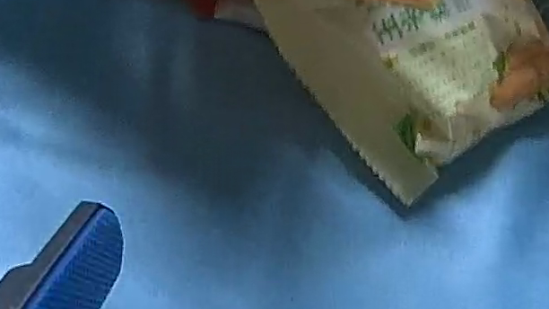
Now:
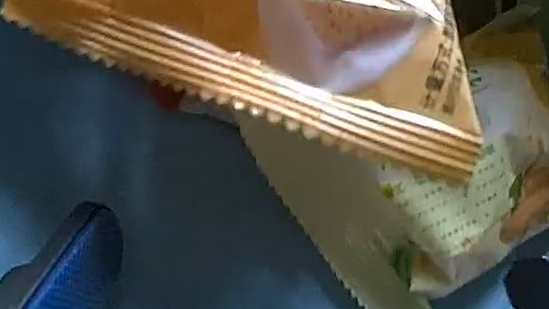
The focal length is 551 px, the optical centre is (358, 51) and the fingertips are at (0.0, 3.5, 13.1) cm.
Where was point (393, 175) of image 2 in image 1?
[390, 47]
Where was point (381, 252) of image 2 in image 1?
[389, 122]
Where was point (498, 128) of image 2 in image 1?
[476, 9]
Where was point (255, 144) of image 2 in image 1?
[278, 36]
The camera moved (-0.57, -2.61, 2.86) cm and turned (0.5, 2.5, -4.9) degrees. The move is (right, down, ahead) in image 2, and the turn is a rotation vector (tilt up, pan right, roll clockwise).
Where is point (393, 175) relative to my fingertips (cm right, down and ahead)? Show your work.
In image 1: (390, 47)
Lens distortion: small
Corrected for the turn = (390, 47) rotated by (-0.5, -2.5, 4.9) degrees = (366, 54)
Parallax in y = 54 - 175 = -121 px
Pixels from centre = 54 - 51 = 3 px
Depth = (focal length · move down - pixels from centre · move ahead) / parallax = (551 · (-2.61) - 3 · 2.86) / (-121) = (-1438.11 - 8.58) / (-121) = -1446.69 / (-121) = 12.0 cm
Right of the camera = (x - centre x) · depth / focal length = (393 - 358) · 12.0 / 551 = 0.8 cm
Down from the camera = (y - centre y) · depth / focal length = (175 - 51) · 12.0 / 551 = 2.7 cm
Offset = (right, down, depth) - fingertips = (0.8, 2.7, 12.0) - (0.0, 3.5, 13.1) = (0.8, -0.8, -1.1) cm
Between the fingers? yes
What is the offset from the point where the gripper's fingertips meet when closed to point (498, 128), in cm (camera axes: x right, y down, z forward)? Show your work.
In image 1: (476, 9)
Lens distortion: small
Corrected for the turn = (476, 9) rotated by (-0.5, -2.5, 4.9) degrees = (454, 23)
Parallax in y = 23 - 128 = -105 px
Pixels from centre = 23 - 51 = -28 px
Depth = (focal length · move down - pixels from centre · move ahead) / parallax = (551 · (-2.61) - (-28) · 2.86) / (-105) = (-1438.11 - (-80.08)) / (-105) = -1358.03 / (-105) = 12.9 cm
Right of the camera = (x - centre x) · depth / focal length = (498 - 358) · 12.9 / 551 = 3.3 cm
Down from the camera = (y - centre y) · depth / focal length = (128 - 51) · 12.9 / 551 = 1.8 cm
Offset = (right, down, depth) - fingertips = (3.3, 1.8, 12.9) - (0.0, 3.5, 13.1) = (3.3, -1.7, -0.2) cm
Between the fingers? maybe
